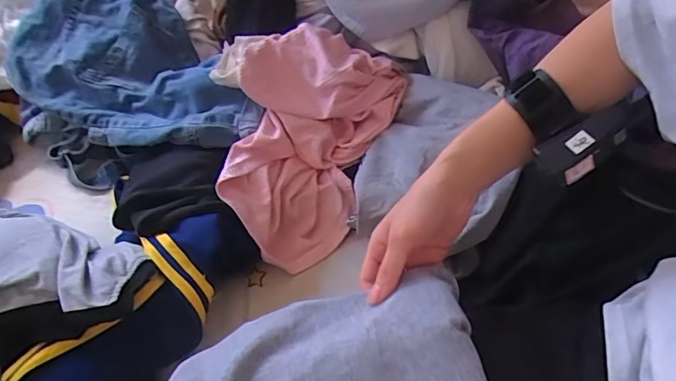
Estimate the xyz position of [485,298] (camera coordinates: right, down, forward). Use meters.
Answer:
(0.142, 0.104, 0.478)

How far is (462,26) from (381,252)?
0.34 metres

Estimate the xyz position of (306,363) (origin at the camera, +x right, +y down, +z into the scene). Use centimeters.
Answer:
(-2.3, 12.6, 36.2)

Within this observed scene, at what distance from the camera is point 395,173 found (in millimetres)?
554

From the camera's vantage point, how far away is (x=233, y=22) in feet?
2.41

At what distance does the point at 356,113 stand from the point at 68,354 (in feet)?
1.29

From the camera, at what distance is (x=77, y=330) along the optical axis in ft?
1.47

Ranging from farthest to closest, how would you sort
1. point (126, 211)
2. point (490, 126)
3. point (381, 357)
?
point (126, 211)
point (490, 126)
point (381, 357)

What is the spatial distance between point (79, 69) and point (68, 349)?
422 mm

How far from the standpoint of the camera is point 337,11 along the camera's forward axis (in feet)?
2.13

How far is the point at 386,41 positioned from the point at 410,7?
0.06m

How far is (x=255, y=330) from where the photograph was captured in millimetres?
413

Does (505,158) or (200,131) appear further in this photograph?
(200,131)

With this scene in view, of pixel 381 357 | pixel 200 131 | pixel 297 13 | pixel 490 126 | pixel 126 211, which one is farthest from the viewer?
pixel 297 13

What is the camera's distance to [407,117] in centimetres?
60.6

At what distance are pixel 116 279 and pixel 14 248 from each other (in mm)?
125

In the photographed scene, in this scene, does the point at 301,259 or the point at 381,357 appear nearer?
the point at 381,357

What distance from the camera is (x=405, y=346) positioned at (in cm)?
35.5

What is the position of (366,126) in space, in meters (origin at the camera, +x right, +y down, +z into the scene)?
(0.035, -0.077, 0.597)

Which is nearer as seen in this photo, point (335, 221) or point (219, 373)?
point (219, 373)

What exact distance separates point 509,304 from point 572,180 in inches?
5.95

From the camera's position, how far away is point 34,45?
2.445 ft

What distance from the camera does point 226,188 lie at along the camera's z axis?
1.841 feet
